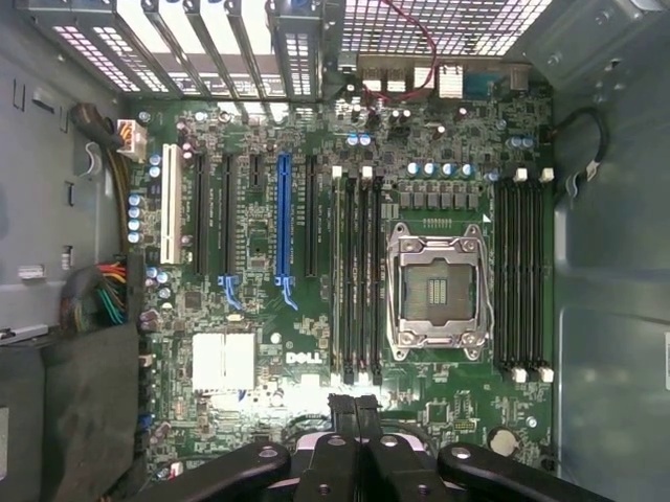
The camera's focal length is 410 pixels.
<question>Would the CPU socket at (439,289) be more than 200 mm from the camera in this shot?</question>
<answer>yes</answer>
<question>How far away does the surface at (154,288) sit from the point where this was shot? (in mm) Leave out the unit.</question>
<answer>305</answer>
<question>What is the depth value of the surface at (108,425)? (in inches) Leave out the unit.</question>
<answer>9.6</answer>
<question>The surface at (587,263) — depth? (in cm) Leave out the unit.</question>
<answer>28.3</answer>
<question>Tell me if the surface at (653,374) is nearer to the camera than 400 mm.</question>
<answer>yes</answer>
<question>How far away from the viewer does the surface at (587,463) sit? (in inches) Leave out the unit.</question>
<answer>10.9</answer>
